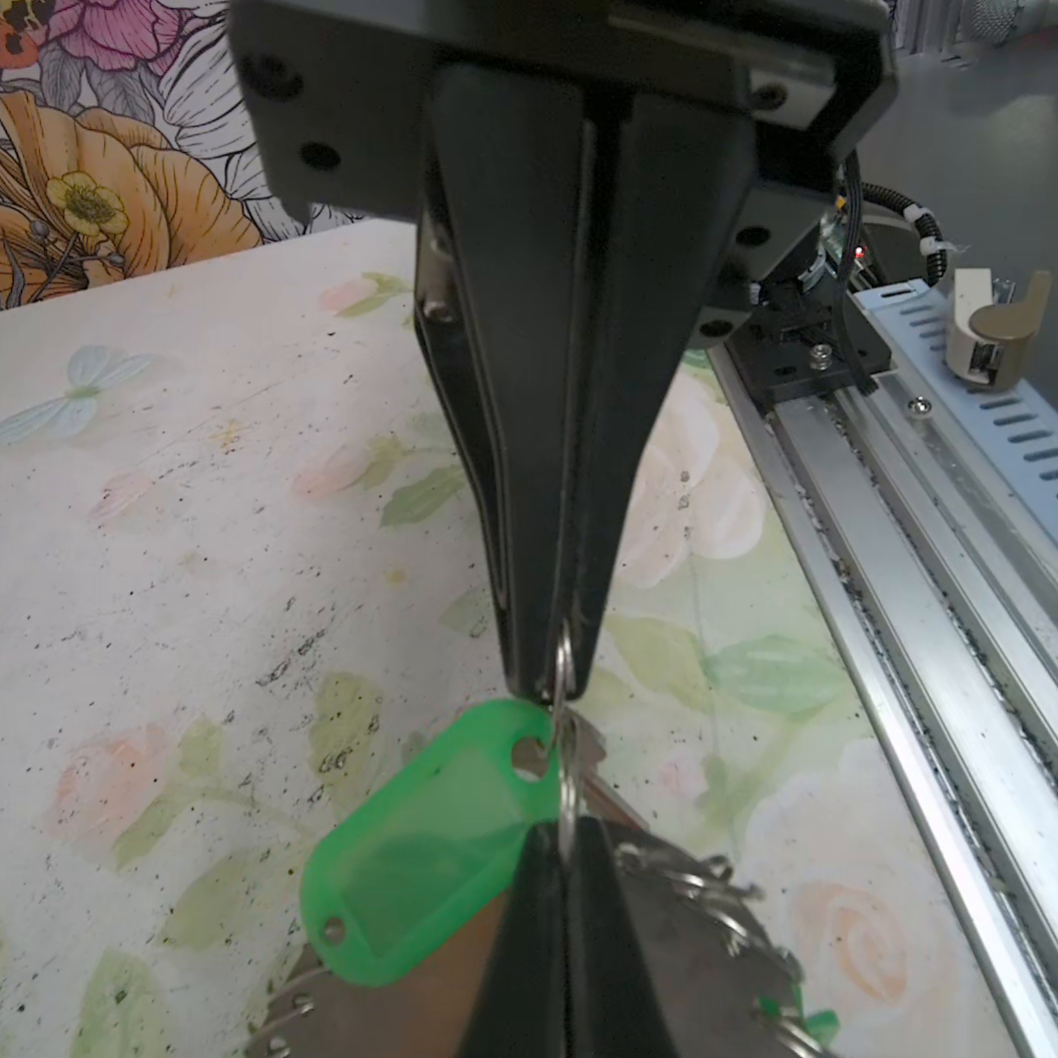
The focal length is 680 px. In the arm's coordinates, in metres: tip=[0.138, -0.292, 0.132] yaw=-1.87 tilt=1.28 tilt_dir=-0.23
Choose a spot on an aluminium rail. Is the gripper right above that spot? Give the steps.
Aluminium rail: pixel (983, 693)
Where the gripper would land: (661, 1042)
Error right in the picture ≈ 0.117 m
Error up in the picture ≈ 0.083 m
Picture right, in the arm's axes = (cos(yaw), sin(yaw)) = (cos(-1.87), sin(-1.87)) = (-0.295, -0.956)
Picture up, in the arm's axes = (-sin(yaw), cos(yaw)) = (0.956, -0.295)
Move = error right × picture right + error up × picture up = 0.117 × (-0.295, -0.956) + 0.083 × (0.956, -0.295) = (0.045, -0.136) m
New position = tip + move = (0.138, -0.292) + (0.045, -0.136) = (0.183, -0.428) m
Distance to move = √(0.045² + (-0.136)²) = 0.143 m
Lined up (within 0.02 m)? 0.143 ≥ 0.02, so no
